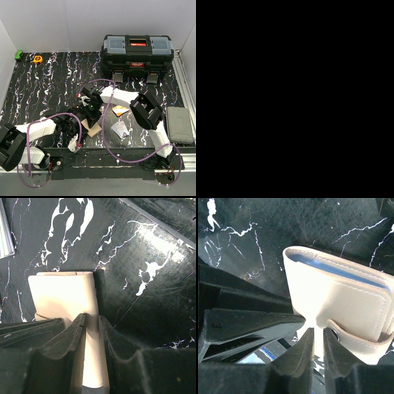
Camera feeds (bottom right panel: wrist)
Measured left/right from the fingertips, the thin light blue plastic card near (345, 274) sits 17 millimetres right.
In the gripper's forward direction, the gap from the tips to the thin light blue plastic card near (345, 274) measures 9 millimetres.
